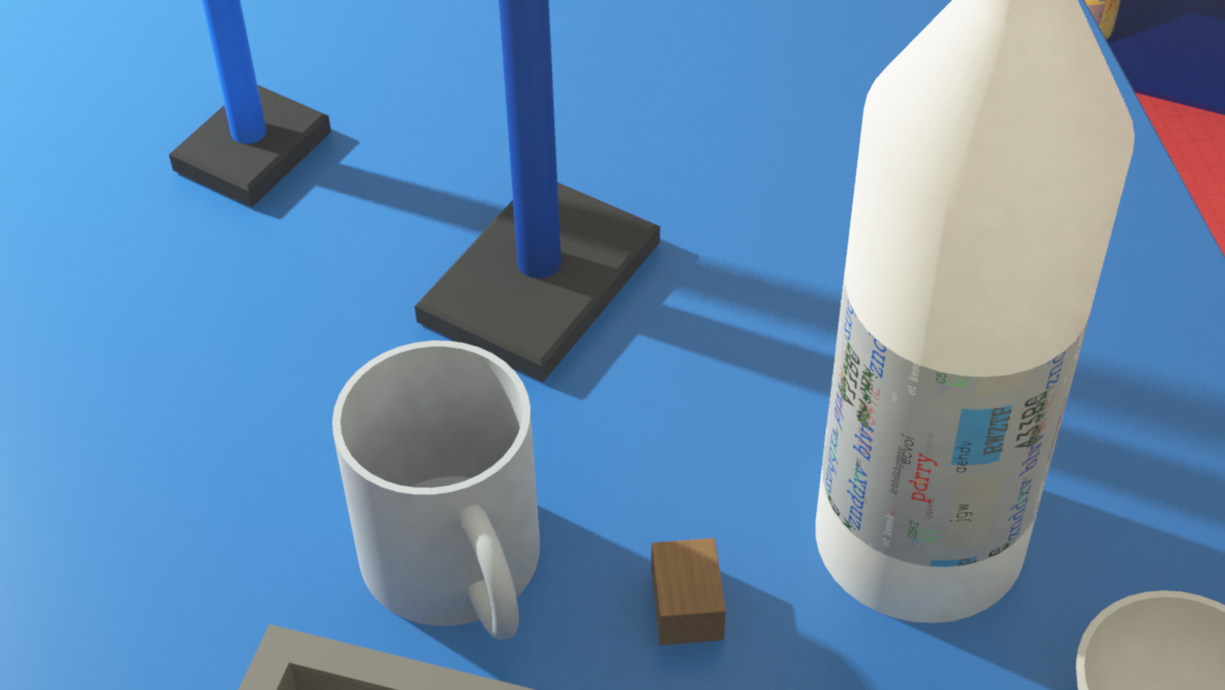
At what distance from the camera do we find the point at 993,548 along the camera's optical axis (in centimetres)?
73.6

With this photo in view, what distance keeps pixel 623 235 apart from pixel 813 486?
16.0 centimetres

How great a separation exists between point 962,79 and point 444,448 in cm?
30.8

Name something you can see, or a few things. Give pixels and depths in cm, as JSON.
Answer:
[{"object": "block", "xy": [688, 591], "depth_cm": 75.3}]

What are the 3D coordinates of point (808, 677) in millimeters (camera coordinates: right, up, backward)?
(78, -132, -751)

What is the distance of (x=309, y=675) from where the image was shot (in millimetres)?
622

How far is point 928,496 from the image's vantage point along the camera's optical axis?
70.5 cm

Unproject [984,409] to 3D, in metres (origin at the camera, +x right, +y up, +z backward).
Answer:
(0.131, -0.023, -0.664)

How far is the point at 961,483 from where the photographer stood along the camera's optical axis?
0.697 metres

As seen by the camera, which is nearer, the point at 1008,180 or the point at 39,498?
the point at 1008,180

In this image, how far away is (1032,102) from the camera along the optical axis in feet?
1.900

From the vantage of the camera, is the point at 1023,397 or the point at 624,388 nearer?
the point at 1023,397

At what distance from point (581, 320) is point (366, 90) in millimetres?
208

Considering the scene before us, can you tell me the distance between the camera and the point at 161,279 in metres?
0.899

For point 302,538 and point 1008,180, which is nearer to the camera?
point 1008,180

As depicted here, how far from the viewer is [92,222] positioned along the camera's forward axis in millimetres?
924

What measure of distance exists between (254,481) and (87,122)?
0.849 feet

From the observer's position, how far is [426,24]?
1021 millimetres
